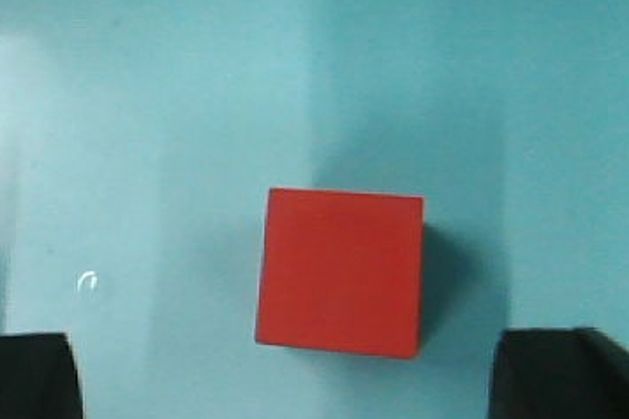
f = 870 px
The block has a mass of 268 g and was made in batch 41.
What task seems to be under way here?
A gripper seems to be lining up to pick up a block.
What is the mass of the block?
The block has a mass of 268 g.
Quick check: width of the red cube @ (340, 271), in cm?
About 3.5 centimeters across.
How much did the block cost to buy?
The photo can't show what the block cost.
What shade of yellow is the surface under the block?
It isn't yellow; it's light blue-teal.
